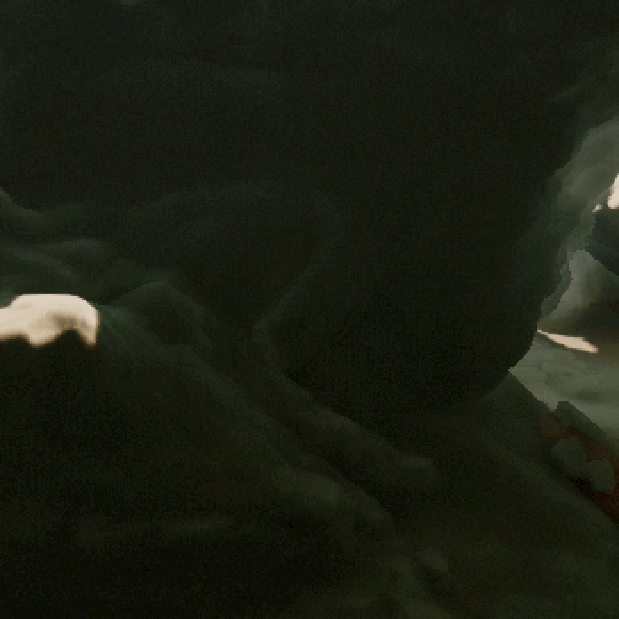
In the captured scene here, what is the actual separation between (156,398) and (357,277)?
22.0ft

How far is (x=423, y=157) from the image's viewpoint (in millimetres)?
13731

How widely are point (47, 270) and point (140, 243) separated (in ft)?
6.79

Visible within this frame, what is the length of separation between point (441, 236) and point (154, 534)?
360 inches

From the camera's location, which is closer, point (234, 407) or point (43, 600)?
point (43, 600)

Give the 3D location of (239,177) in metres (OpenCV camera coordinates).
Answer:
(-1.42, -2.76, 12.99)

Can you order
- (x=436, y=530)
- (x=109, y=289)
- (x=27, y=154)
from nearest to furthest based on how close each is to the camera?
(x=109, y=289), (x=436, y=530), (x=27, y=154)

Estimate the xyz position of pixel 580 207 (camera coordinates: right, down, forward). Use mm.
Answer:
(9108, -3346, 18663)

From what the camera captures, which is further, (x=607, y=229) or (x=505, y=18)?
(x=607, y=229)

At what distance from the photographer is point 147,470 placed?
24.2ft

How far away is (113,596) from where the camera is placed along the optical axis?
23.5 feet

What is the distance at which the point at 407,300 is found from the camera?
13055 mm

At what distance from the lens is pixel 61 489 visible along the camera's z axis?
6822mm

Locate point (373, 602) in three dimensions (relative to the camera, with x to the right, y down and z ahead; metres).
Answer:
(1.03, 4.70, 8.62)

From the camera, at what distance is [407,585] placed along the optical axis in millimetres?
8987

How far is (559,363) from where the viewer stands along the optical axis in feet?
86.8

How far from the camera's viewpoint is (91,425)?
727cm

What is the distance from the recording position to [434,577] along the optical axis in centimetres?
958

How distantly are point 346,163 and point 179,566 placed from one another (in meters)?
9.84

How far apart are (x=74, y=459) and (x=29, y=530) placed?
3.13ft

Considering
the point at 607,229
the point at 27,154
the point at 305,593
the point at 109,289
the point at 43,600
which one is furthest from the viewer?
the point at 607,229

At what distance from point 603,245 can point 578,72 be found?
32.5 m

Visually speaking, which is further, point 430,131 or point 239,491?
point 430,131
